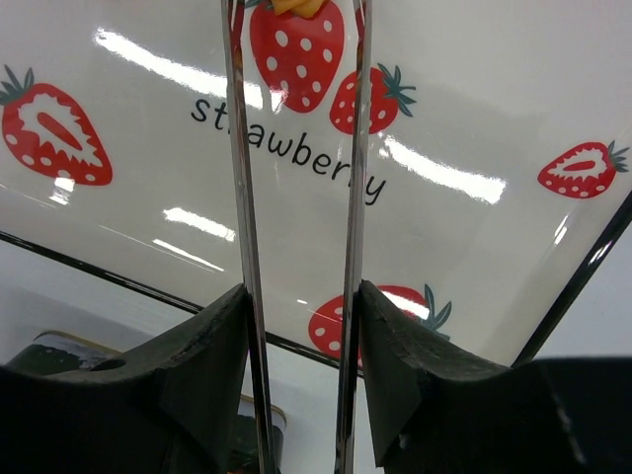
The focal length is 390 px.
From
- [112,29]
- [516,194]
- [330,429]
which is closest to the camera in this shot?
[112,29]

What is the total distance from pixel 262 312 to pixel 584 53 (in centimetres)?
21.0

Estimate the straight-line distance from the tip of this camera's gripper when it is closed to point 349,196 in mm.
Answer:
79

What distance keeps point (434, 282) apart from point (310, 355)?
8.3cm

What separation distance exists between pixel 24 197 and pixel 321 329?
18.1 cm

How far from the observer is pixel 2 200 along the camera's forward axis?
210 millimetres

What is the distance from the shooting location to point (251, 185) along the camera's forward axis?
0.21 m

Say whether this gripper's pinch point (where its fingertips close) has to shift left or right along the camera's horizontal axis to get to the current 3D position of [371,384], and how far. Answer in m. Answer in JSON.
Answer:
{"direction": "right", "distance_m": 0.021}

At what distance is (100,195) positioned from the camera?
8.27 inches

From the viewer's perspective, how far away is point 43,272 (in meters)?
0.23

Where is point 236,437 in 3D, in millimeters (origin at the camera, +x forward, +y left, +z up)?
(223, 47, -114)

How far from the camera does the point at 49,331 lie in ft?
0.78

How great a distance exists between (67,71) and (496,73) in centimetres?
21.3

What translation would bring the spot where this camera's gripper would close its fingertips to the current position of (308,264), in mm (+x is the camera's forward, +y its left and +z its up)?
(74, 0, 5)

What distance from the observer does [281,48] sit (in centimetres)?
18.9

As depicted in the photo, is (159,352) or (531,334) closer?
(159,352)

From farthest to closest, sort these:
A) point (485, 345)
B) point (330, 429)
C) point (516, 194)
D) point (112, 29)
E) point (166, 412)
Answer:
point (330, 429) > point (485, 345) > point (516, 194) > point (112, 29) > point (166, 412)

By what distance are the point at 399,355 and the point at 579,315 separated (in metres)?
0.21

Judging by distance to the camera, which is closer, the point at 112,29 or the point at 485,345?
the point at 112,29

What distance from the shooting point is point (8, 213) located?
0.21 m

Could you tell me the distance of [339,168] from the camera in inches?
8.16

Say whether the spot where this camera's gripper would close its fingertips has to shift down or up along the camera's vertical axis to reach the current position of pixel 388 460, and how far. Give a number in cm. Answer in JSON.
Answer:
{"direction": "down", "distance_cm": 3.2}

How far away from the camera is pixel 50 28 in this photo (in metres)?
0.18

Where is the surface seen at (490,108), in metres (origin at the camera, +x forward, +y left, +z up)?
(0.199, -0.088, 0.068)

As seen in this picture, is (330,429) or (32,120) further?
(330,429)

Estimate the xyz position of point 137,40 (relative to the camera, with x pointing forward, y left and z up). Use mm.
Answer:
(187, 87, 96)
